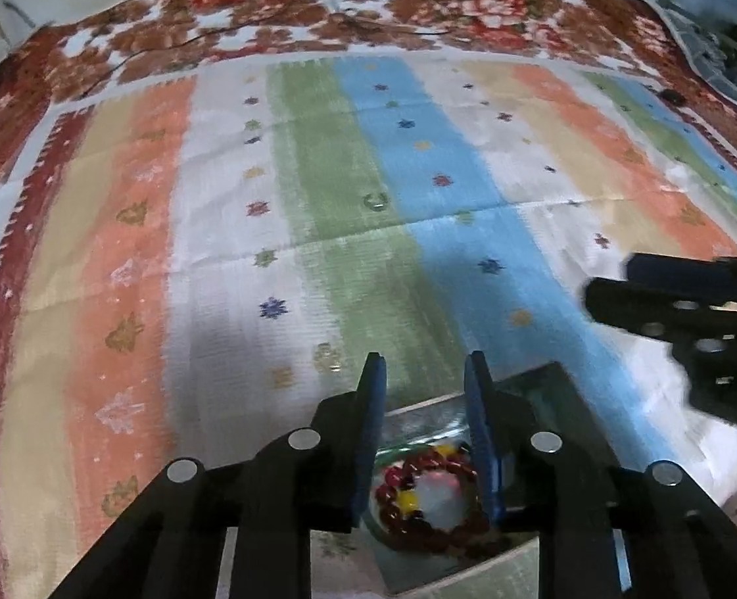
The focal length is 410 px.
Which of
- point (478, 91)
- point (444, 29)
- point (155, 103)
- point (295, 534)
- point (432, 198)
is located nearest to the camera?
point (295, 534)

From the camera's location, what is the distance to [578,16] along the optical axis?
0.788 meters

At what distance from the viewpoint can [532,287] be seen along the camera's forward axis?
0.333m

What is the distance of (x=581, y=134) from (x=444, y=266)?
1.174 feet

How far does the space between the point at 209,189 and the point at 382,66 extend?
37.3 centimetres

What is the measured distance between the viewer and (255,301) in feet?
1.025

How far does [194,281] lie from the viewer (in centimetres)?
31.9

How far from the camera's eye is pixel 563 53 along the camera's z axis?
73.0 centimetres

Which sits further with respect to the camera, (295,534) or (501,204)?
(501,204)

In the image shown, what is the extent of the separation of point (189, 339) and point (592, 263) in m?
0.367

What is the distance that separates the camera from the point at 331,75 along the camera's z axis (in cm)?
54.6

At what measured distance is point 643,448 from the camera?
23.7 centimetres

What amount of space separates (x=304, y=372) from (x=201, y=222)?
0.184 metres

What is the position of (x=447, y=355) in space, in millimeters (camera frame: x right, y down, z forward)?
(58, 42, 295)

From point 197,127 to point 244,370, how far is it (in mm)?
344

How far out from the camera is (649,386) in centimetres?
26.6

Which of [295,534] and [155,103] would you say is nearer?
[295,534]

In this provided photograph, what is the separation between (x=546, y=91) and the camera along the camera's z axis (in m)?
0.578

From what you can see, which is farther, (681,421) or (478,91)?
(478,91)

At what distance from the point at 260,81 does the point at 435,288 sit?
16.97 inches

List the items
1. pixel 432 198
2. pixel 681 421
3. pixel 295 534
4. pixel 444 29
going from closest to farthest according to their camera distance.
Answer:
pixel 295 534 < pixel 681 421 < pixel 432 198 < pixel 444 29

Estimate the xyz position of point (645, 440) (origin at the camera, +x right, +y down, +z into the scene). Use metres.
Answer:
(0.204, 0.113, 0.240)

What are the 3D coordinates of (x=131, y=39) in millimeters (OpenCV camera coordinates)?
(-520, -512, 603)
